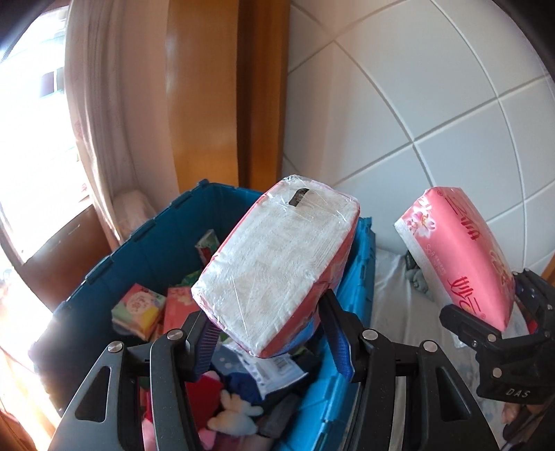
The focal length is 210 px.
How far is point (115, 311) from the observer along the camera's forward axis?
10.19 inches

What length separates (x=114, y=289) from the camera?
0.940 ft

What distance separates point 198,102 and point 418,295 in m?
0.983

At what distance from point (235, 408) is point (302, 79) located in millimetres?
820

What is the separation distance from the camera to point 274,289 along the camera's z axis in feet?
0.275

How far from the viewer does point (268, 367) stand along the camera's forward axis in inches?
9.75

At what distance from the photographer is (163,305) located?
31.0 centimetres

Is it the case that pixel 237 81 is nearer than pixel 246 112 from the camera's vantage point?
Yes

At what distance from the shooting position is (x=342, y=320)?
8.2 centimetres

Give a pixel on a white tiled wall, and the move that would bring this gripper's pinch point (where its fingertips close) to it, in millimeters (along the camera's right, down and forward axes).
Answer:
[434,115], offset (502, -418, 314)

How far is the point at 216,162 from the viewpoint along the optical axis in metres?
0.681

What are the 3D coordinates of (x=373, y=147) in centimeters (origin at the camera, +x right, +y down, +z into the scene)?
(32.7, -29.3, 60.6)

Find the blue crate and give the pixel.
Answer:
(139, 250)

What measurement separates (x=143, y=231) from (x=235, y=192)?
23.0cm

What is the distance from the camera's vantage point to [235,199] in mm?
497

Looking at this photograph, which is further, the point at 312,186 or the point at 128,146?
the point at 128,146

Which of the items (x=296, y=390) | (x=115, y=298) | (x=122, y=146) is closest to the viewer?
(x=296, y=390)

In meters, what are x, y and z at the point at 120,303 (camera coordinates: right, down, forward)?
(-0.252, 0.109, 0.273)

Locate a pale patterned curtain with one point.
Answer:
(104, 115)

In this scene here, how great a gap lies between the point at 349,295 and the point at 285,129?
61.0cm
